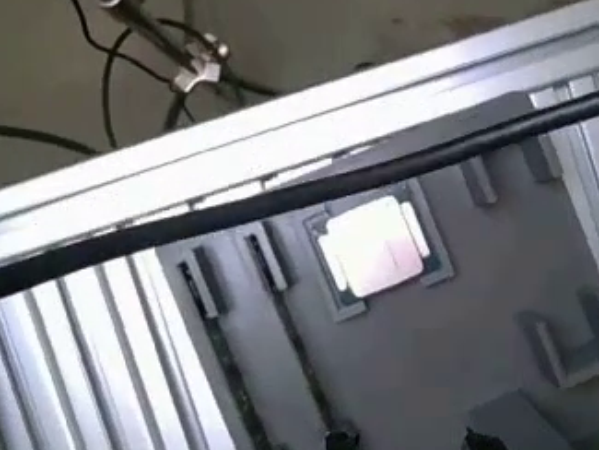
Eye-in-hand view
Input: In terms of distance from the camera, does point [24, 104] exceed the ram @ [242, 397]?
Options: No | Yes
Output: Yes
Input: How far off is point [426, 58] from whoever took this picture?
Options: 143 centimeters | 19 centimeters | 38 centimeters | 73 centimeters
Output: 38 centimeters
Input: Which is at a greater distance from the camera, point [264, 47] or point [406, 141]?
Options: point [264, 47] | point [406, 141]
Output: point [264, 47]
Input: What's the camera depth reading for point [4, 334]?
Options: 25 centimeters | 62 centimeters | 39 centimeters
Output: 39 centimeters
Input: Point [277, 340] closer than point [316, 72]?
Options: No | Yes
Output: Yes
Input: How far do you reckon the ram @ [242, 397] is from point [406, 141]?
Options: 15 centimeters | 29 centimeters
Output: 15 centimeters
